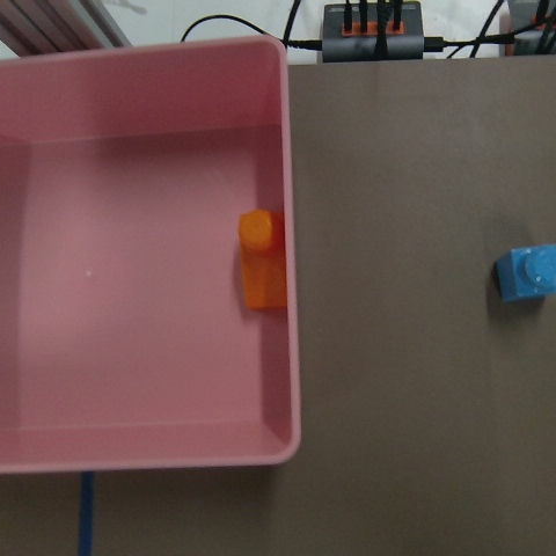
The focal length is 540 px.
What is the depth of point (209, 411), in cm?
38.1
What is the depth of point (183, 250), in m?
0.399
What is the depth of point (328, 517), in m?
0.366
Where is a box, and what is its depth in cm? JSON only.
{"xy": [118, 278], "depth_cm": 39.9}
